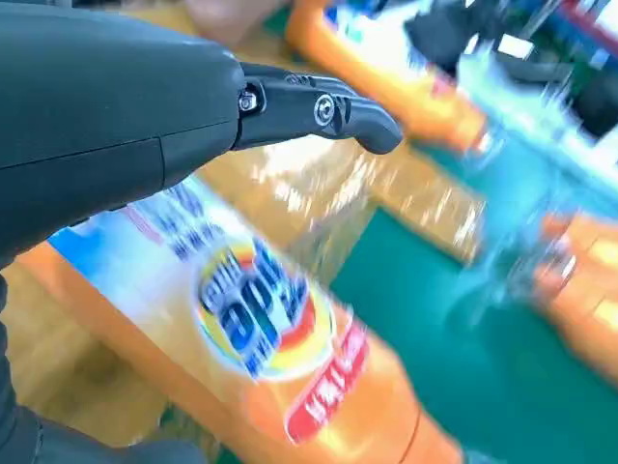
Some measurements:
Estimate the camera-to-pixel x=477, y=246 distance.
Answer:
40.1 cm
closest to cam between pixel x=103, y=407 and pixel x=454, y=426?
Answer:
pixel x=103, y=407
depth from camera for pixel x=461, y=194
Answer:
44.9 cm
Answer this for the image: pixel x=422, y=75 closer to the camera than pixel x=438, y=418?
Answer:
no
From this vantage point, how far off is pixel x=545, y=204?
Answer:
52.9 cm
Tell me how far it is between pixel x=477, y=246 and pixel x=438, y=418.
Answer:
19.5 cm
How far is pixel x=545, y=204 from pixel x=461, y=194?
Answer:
15.5 cm
